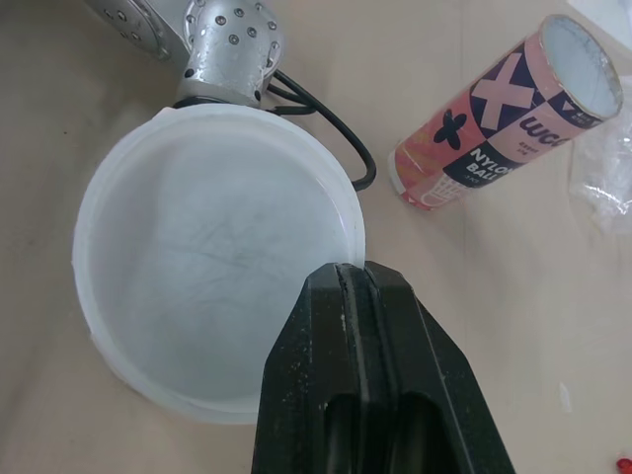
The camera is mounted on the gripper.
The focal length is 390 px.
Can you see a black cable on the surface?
Yes, a black cable curves out from near the silver metal part.
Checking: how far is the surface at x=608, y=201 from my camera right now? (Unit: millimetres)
415mm
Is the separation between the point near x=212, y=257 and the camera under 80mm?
No
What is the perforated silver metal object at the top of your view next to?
It is next to the rim of the round white container.
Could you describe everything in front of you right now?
I'm looking down at a beige surface with a round white container on the left and a pink and dark patterned cylinder at the upper right. A silver metal part with holes and a black cable sit near the top, and some clear plastic is at the right edge. My dark gripper reaches in from the bottom, over the edge of the white container.
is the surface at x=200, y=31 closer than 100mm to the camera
No
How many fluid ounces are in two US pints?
Two US pints equal 32 US fluid ounces.
